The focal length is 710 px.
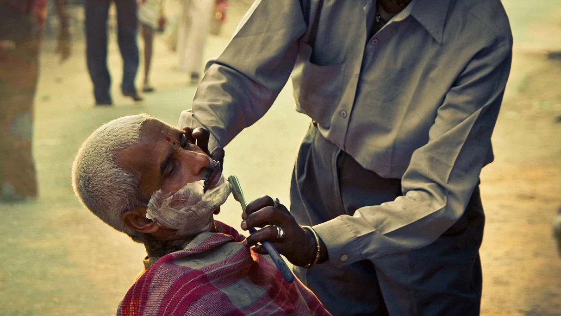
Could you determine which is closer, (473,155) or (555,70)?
(473,155)

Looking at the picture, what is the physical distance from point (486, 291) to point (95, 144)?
2.82 metres

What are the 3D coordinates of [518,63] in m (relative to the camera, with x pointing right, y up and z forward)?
(3.42, 1.36, 10.32)

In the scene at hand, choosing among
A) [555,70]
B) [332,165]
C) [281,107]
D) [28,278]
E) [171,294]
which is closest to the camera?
[171,294]

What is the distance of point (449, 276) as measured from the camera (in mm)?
2254

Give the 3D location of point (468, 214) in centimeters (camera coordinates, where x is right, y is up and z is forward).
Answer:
(60, -18, 228)

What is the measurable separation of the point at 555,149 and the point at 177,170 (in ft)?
17.7

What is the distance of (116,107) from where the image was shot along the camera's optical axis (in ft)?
20.7

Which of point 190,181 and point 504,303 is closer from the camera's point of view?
point 190,181

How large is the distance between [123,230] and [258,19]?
768 millimetres

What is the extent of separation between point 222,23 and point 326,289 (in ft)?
21.8

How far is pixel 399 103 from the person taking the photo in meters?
2.09

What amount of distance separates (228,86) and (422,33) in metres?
0.58

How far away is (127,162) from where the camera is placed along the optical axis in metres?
1.66

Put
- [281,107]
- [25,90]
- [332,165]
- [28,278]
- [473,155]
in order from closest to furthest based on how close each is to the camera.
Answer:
[473,155] → [332,165] → [28,278] → [25,90] → [281,107]

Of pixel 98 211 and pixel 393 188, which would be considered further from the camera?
pixel 393 188

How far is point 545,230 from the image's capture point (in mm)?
4698

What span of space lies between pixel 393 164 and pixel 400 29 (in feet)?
1.31

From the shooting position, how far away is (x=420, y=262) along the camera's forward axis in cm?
222

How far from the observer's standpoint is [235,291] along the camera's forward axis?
1.73 m

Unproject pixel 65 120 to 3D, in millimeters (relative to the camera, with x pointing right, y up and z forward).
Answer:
(-1719, 301, 5657)

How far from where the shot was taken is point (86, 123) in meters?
5.68

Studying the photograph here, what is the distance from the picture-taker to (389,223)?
1.85 metres
